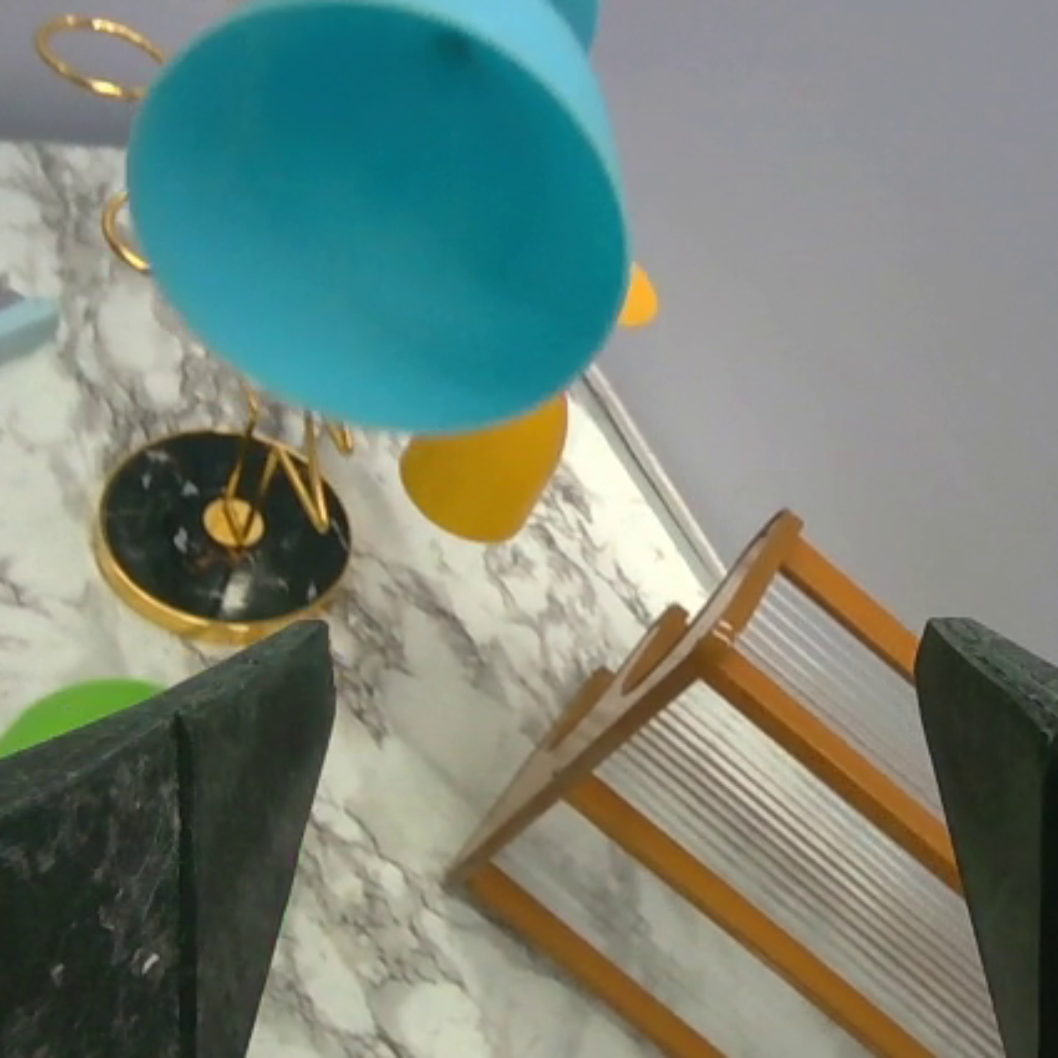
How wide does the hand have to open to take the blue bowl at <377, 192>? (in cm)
8.6 centimeters
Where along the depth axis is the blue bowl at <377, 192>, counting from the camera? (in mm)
187 millimeters
